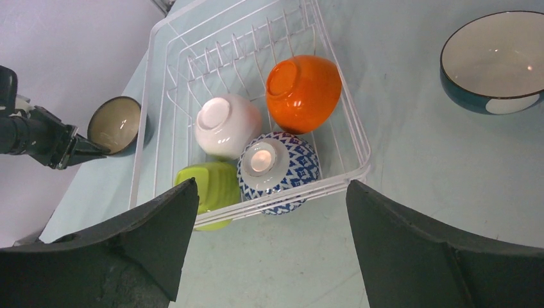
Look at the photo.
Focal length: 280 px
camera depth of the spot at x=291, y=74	35.5cm
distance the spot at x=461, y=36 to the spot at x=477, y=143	12.6cm
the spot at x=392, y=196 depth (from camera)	33.6cm
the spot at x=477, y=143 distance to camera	31.9cm
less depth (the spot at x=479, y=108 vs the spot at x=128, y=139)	the spot at x=479, y=108
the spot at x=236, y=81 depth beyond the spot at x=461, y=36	21.8cm
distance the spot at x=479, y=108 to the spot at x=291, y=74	21.5cm
